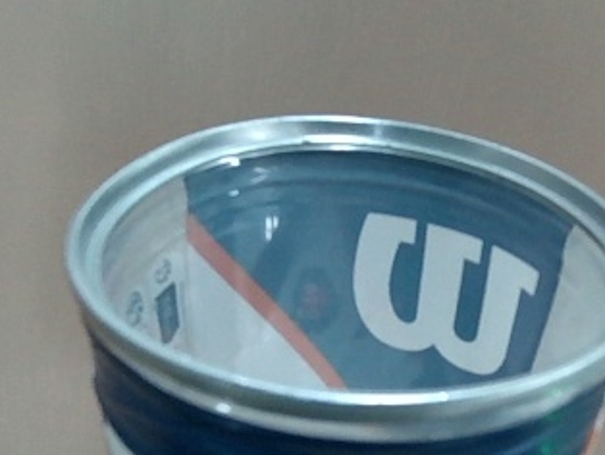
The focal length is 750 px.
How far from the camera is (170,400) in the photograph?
0.298 ft

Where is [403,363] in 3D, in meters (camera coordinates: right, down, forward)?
(0.020, 0.026, 0.142)

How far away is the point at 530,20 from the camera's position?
0.248 meters

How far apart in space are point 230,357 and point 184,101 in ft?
0.377

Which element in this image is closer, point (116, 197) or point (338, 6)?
point (116, 197)

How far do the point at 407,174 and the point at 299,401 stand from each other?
0.059 metres

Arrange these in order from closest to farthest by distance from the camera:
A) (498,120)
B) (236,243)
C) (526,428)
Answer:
(526,428) < (236,243) < (498,120)

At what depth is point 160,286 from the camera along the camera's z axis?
12.7 cm

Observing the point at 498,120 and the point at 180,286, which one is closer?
the point at 180,286

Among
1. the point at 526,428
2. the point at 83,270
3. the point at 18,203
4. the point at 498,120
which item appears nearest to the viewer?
the point at 526,428

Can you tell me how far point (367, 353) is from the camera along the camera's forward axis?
142 mm

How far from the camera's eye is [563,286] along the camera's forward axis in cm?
12.6

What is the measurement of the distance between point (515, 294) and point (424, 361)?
0.023m

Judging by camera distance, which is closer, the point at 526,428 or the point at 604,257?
the point at 526,428

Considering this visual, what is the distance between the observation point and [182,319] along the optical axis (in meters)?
0.130

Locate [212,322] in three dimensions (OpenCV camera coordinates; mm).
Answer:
(-16, 17, 133)

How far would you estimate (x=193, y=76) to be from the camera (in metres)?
0.232

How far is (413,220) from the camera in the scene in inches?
5.29

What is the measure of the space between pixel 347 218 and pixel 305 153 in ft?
0.046

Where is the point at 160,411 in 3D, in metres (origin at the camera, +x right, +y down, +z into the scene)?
(-0.017, 0.023, 0.092)

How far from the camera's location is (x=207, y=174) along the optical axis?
130 millimetres

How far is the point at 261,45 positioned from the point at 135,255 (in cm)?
12.7

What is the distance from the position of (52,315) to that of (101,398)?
5.20 inches
